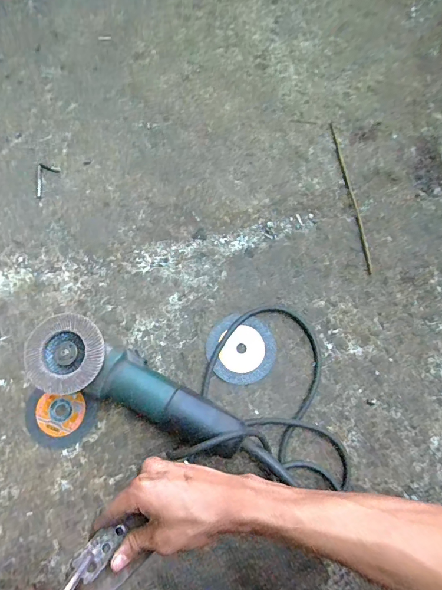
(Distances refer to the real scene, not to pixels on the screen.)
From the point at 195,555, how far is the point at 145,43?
2.751 ft

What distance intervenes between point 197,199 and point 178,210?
0.121ft

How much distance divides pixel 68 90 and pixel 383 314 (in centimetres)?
67.1

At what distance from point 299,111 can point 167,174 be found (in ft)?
0.869

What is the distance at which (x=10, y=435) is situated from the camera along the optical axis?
19.47 inches

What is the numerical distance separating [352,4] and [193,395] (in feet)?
2.610

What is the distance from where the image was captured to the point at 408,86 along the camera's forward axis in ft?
2.106

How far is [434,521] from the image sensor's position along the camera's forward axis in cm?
29.0

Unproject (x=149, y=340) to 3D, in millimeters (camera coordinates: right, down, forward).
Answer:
(-108, 69, 537)

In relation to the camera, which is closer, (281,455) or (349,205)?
(281,455)

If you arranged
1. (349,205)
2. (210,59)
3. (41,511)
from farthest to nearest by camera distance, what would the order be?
(210,59)
(349,205)
(41,511)

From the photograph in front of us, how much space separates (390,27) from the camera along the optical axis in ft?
2.201

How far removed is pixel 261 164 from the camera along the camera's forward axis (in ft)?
1.989

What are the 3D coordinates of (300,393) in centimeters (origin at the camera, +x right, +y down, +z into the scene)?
(11.5, 14.4, 51.3)

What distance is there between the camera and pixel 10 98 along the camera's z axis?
25.06 inches

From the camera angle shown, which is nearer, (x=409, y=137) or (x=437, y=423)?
(x=437, y=423)

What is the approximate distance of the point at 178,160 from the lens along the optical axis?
0.602 m

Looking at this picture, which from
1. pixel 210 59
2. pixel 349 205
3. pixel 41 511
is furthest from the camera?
pixel 210 59

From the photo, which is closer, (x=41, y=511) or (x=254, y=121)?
(x=41, y=511)

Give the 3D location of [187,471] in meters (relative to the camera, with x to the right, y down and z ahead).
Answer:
(-0.031, 0.162, 0.324)

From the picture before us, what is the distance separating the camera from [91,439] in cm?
49.5

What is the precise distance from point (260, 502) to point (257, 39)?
0.764 metres

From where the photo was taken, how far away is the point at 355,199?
0.586 m
